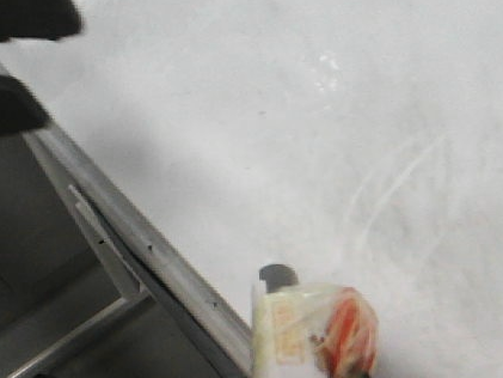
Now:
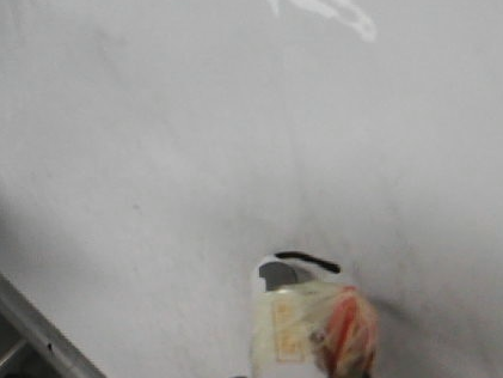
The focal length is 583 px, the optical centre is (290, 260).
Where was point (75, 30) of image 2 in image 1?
out of view
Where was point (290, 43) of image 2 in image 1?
out of view
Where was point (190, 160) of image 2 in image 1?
[314, 75]
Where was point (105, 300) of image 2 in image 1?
[213, 200]
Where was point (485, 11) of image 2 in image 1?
out of view
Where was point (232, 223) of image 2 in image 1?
[340, 124]
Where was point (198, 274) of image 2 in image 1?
[303, 170]
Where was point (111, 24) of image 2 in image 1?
out of view
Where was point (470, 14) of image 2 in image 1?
out of view
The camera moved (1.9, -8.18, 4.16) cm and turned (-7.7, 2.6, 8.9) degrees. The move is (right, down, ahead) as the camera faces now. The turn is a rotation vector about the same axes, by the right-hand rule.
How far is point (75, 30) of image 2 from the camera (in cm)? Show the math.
Match in image 1: out of view, so can't triangulate
Estimated depth ≈ 22.4 cm
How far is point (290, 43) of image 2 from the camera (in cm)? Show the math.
Match in image 1: out of view, so can't triangulate
Estimated depth ≈ 17.4 cm
